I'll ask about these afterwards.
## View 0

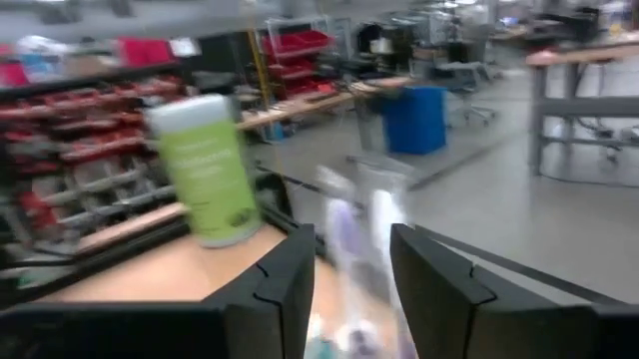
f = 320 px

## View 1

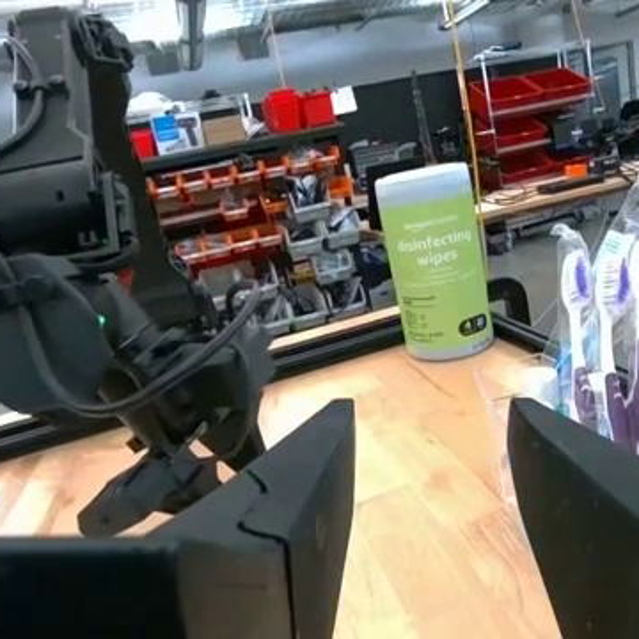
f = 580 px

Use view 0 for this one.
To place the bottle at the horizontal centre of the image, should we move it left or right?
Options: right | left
right
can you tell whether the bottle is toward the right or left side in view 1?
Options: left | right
right
